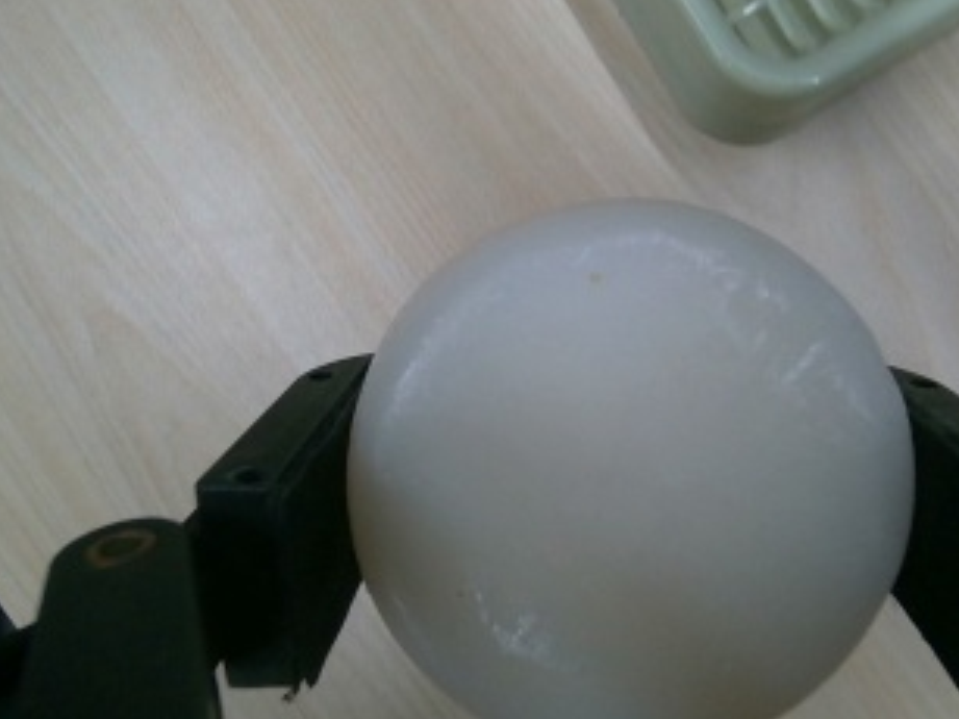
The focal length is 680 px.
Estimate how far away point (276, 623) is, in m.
0.069
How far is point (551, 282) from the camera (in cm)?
7.2
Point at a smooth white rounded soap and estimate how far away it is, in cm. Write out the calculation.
Location: (632, 436)
Edges: (351, 461), (910, 461)
Span in pixels = 910 - 351 = 559 px
Real span: about 6.3 cm
Distance from the camera = focal length * real span / span in pixels = 680 * 6.3 / 559 = 7.7 cm
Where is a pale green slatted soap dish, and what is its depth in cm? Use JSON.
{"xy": [760, 42], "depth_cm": 14.3}
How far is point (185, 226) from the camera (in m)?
0.175
